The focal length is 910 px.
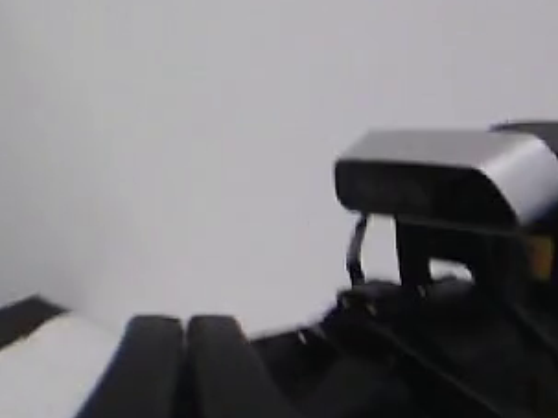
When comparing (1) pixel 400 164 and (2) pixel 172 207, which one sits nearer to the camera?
(1) pixel 400 164

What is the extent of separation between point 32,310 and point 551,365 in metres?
0.702

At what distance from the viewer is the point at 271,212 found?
0.780 m

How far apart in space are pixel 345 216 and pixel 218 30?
18.6cm

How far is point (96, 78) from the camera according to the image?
817 millimetres

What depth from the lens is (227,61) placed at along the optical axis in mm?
759

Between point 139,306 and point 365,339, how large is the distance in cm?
59.1

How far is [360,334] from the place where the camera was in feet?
0.998

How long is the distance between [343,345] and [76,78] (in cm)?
58.5

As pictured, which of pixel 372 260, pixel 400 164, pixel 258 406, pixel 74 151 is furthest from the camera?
pixel 74 151

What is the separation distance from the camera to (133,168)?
0.826 meters

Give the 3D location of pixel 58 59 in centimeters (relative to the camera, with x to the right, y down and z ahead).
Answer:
(-20.6, -13.9, 82.7)

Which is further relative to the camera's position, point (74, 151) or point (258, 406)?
point (74, 151)

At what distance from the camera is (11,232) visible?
90.5 centimetres

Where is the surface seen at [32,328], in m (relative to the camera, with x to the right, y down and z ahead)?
(-0.255, 0.125, 0.932)

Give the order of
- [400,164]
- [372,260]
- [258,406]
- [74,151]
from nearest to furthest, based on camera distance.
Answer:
[258,406], [400,164], [372,260], [74,151]

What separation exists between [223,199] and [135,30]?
0.169 metres

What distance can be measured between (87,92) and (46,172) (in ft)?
0.321

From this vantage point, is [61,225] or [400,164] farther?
[61,225]

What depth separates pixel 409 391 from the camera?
28.6 centimetres

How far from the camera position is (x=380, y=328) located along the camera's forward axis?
0.998 ft

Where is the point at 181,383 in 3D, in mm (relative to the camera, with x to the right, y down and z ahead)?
(-11, 19, 101)

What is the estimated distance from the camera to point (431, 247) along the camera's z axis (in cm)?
32.1
